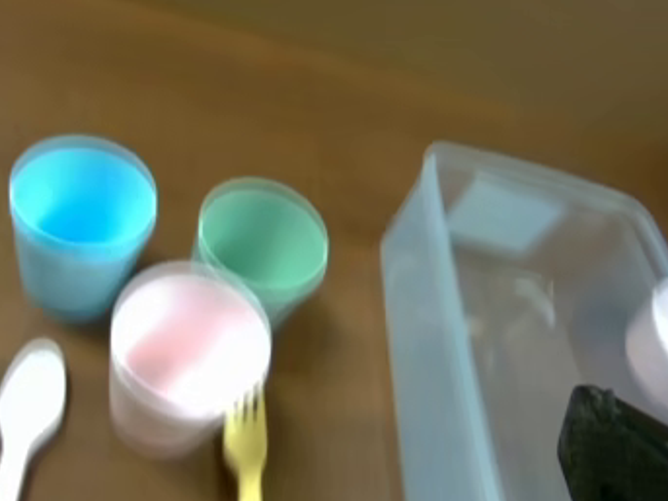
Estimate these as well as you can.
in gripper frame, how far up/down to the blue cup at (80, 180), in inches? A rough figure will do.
Down 3 in
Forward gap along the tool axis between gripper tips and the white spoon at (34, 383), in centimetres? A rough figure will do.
Approximately 19 cm
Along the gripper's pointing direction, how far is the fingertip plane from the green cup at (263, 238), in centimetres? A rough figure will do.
Approximately 28 cm
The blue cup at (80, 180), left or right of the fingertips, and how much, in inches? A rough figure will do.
Left 4 in
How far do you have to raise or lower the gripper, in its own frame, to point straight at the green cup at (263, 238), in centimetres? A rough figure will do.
Down 13 cm
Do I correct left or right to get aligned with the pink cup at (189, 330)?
Left
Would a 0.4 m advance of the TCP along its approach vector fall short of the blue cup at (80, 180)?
Nope
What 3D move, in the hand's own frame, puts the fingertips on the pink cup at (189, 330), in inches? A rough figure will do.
Left 2 in, down 6 in, forward 8 in
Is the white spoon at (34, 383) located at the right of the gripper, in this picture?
Nope
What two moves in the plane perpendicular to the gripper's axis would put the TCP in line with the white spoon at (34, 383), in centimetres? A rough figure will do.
Left 12 cm, down 17 cm
